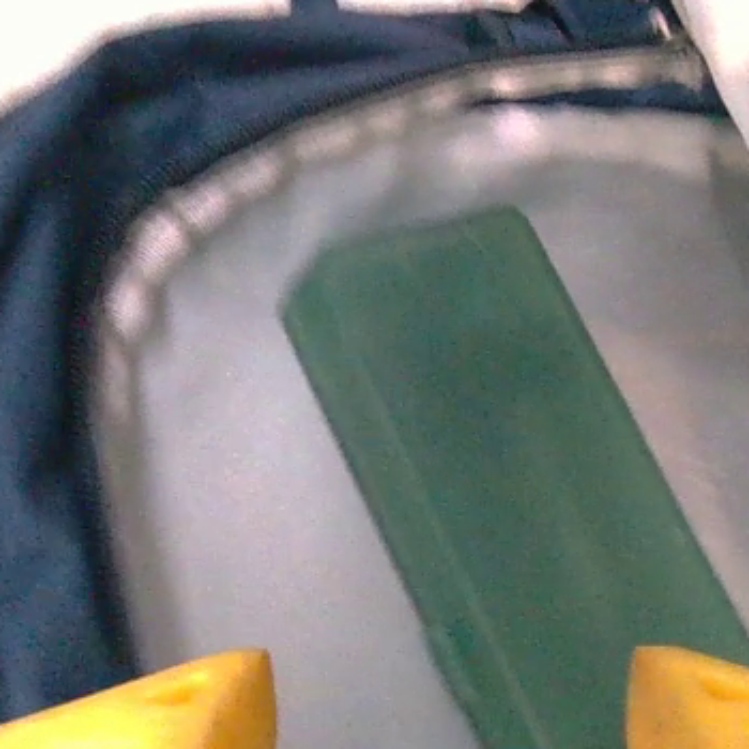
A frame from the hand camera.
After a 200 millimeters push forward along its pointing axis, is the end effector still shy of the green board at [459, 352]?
Nope
